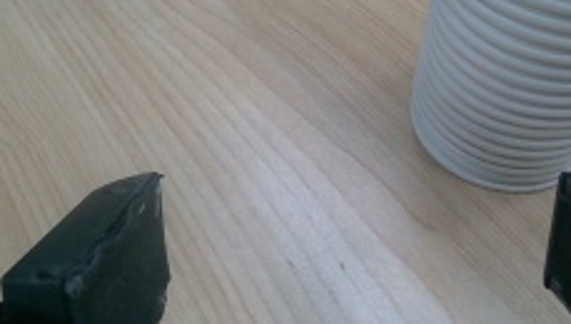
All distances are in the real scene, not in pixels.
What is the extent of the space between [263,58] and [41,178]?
10.2cm

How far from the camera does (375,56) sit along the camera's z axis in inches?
9.32

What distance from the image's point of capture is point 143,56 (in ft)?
0.80

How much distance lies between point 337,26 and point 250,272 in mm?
125

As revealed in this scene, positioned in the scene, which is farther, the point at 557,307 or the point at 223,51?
the point at 223,51

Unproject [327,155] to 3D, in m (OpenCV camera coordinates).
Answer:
(0.017, -0.002, 0.208)

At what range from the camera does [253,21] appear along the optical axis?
0.25 metres

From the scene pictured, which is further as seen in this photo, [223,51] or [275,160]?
[223,51]

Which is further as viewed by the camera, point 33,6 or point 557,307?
point 33,6

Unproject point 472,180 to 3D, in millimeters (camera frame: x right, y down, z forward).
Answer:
(69, 7, 194)

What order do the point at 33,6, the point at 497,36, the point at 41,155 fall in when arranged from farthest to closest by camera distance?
1. the point at 33,6
2. the point at 41,155
3. the point at 497,36

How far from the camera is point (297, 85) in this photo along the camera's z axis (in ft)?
0.75

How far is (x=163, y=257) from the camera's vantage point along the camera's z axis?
97mm

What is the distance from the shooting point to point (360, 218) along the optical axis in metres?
0.19

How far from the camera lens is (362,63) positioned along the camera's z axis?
23.5cm

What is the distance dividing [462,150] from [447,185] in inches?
0.64

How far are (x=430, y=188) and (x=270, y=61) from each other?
0.09 metres

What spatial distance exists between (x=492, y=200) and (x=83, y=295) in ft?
0.52

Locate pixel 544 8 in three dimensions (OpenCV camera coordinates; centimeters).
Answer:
(6.4, -3.8, 13.1)

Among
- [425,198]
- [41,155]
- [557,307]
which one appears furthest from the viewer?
[41,155]

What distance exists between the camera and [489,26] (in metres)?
0.14

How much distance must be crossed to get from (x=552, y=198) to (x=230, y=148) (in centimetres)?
12.1

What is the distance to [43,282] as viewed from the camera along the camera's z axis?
6.5 centimetres
